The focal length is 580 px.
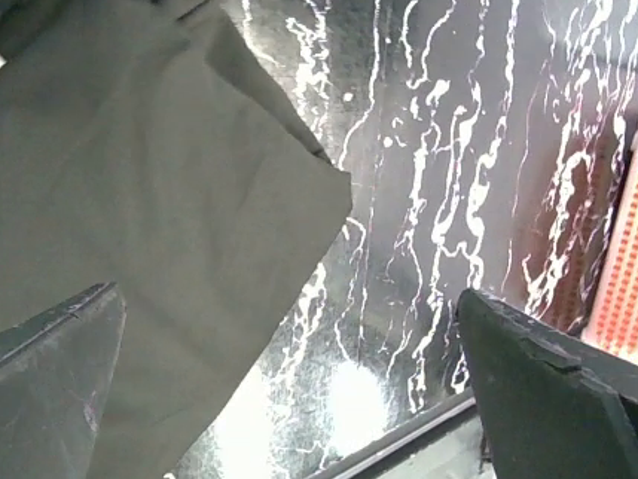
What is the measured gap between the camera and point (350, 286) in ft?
1.33

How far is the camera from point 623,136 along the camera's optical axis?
0.59 metres

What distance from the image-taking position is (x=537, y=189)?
1.706 ft

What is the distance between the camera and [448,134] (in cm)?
41.7

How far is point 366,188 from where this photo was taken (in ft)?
1.25

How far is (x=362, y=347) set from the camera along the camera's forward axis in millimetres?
437

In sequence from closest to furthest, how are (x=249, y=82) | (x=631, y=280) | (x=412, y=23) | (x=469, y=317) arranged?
(x=469, y=317), (x=249, y=82), (x=412, y=23), (x=631, y=280)

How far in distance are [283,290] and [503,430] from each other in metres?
0.22

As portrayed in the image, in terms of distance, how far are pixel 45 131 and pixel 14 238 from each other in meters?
0.05

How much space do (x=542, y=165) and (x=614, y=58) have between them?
0.416ft

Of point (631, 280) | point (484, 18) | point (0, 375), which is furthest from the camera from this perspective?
point (631, 280)

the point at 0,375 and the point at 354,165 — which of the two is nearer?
the point at 0,375

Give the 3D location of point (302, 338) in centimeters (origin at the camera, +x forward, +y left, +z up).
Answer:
(39.2, 1.1, -6.6)

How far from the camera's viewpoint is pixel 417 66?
37.4 cm

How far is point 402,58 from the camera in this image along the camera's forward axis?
14.29 inches

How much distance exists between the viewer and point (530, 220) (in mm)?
531

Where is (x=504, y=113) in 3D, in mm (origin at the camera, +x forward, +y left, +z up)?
(451, -144, 98)

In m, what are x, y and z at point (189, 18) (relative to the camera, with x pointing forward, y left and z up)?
(0.267, 0.061, 0.104)

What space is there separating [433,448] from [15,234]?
1.425 feet

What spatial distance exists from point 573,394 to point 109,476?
0.30m

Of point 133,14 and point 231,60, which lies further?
point 231,60

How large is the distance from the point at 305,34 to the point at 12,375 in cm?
26.5

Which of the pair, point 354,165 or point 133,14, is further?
point 354,165
